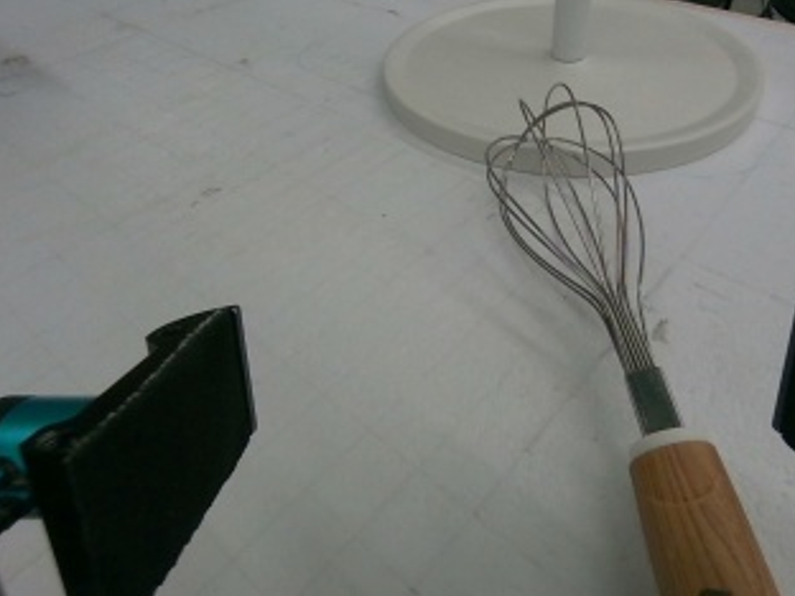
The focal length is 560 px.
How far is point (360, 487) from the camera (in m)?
0.149
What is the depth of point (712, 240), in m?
0.215
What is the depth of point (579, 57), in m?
0.304
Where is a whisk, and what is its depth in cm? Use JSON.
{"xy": [566, 207], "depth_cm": 23.3}
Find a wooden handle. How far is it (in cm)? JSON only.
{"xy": [709, 566], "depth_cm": 11.1}
